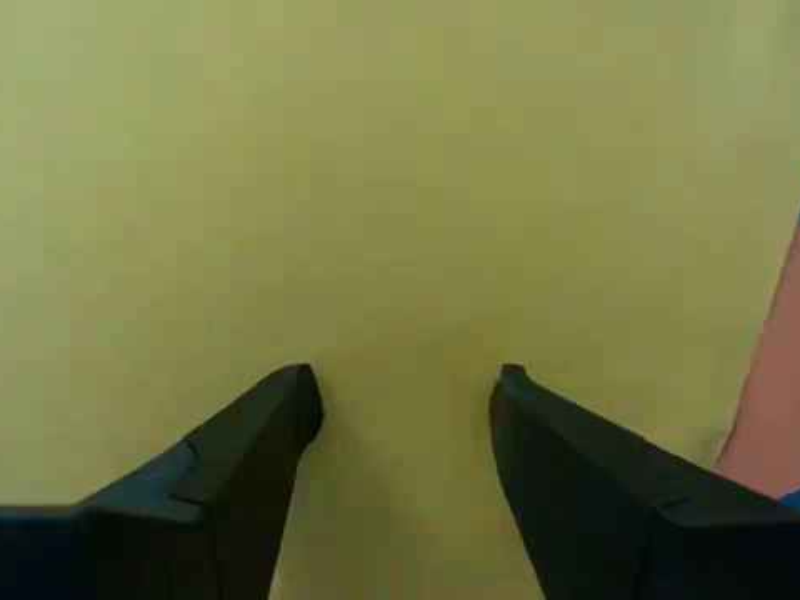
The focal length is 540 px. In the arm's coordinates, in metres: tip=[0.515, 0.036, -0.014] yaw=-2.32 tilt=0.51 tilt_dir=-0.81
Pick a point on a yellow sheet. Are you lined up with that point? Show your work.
Yellow sheet: at (405, 317)
Spot straight below the gripper: (388, 399)
Error right in the picture ~ 0.004 m
Error up in the picture ~ 0.018 m
Picture right, in the arm's axes = (cos(yaw), sin(yaw)) = (cos(-2.32), sin(-2.32)) = (-0.681, -0.732)
Picture up, in the arm's axes = (-sin(yaw), cos(yaw)) = (0.732, -0.681)
Move = error right * picture right + error up * picture up = 0.004 * (-0.681, -0.732) + 0.018 * (0.732, -0.681) = (0.010, -0.015) m
Target = tip + move = (0.515, 0.036) + (0.010, -0.015) = (0.525, 0.021) m
Distance to move = sqrt(0.010**2 + (-0.015)**2) = 0.018 m
Lined up (within 0.02 m)? 0.018 < 0.02, so yes
